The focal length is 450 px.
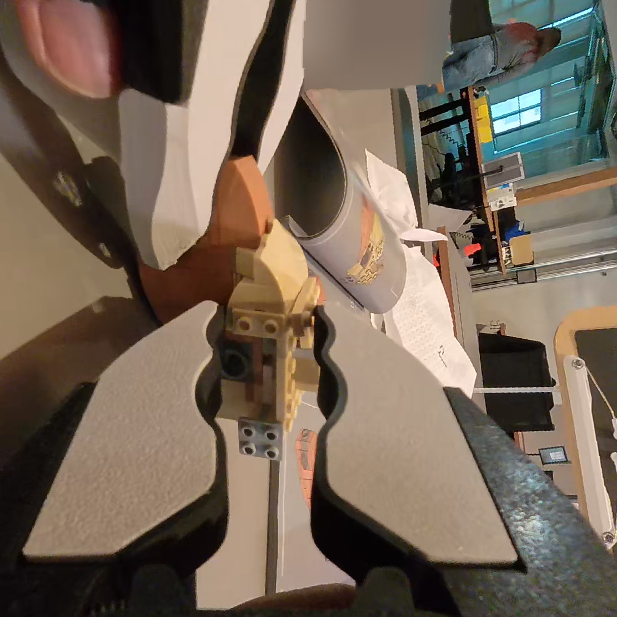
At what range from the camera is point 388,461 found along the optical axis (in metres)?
0.077

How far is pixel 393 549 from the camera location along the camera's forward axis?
6.3 centimetres

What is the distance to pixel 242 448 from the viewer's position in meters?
0.153

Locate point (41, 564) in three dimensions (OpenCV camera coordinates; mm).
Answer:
(-37, 35, 56)

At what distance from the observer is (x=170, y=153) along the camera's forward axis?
0.327ft

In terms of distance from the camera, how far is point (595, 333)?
57.9cm

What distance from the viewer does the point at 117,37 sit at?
9.1 centimetres

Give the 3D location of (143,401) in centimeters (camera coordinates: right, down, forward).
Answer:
(-3.3, 1.9, 8.5)

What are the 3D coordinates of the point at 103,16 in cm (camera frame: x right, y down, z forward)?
(-4.0, -5.6, 8.8)

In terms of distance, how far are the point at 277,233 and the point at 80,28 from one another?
68mm

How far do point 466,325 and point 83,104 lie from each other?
6.834 feet

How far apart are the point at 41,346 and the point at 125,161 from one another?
5.4cm

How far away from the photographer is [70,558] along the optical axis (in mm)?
57

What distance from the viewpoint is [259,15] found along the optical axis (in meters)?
0.103

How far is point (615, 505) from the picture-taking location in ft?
1.670
